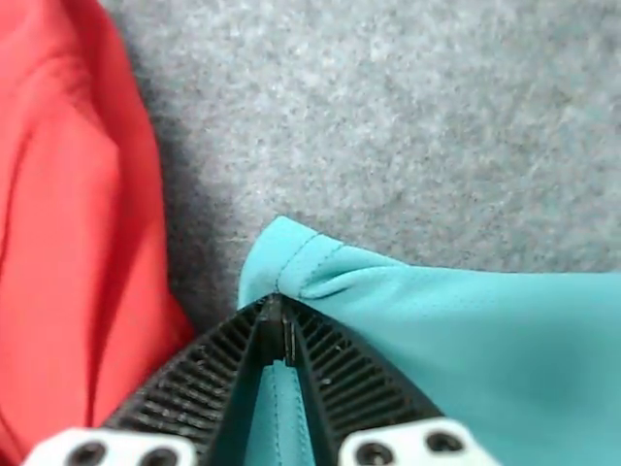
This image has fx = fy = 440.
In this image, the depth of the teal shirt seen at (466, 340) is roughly 11.3 cm.
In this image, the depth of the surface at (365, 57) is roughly 11.8 cm.
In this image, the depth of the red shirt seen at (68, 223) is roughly 9.7 cm.
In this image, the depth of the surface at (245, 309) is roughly 11.6 cm.
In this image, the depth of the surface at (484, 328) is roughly 11.2 cm.
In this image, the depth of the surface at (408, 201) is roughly 12.3 cm.
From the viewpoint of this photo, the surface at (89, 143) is 9.7 cm away.
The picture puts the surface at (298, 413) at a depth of 11.9 cm.
